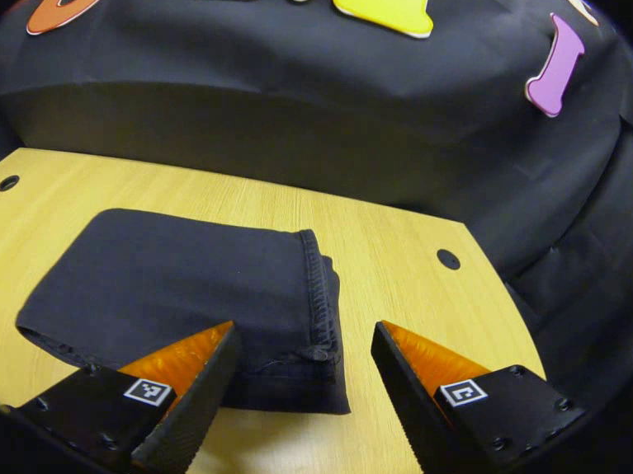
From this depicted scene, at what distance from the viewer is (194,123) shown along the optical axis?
1.128 feet

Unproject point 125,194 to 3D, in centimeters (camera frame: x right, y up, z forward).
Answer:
(-30.0, 7.3, 33.3)

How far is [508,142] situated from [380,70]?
346 mm

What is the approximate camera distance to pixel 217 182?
1.408 feet

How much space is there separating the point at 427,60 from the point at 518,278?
0.881 metres

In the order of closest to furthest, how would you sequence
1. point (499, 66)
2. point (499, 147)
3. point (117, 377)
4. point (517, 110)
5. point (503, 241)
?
1. point (117, 377)
2. point (499, 66)
3. point (517, 110)
4. point (499, 147)
5. point (503, 241)

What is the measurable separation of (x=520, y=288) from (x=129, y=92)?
1.211m

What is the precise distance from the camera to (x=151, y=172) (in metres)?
0.386

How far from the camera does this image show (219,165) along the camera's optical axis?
421mm

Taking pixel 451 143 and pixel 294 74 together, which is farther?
pixel 451 143

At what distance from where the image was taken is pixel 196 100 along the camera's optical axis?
1.022ft

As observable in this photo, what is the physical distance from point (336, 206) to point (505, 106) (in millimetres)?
423

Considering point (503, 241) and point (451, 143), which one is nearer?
point (451, 143)

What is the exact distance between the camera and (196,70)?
271 millimetres

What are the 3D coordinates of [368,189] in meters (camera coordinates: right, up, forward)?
(0.103, 0.107, 0.506)

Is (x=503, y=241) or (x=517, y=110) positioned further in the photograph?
(x=503, y=241)

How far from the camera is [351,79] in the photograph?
31.9 centimetres

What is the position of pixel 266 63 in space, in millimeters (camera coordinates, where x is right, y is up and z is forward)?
(-68, 270, 284)

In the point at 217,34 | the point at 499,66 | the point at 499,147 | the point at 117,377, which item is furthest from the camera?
the point at 499,147

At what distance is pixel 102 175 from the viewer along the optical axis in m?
0.337

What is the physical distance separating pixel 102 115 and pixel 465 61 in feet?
2.025

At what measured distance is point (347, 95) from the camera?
34.0cm

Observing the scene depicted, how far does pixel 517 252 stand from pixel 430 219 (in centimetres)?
49.4
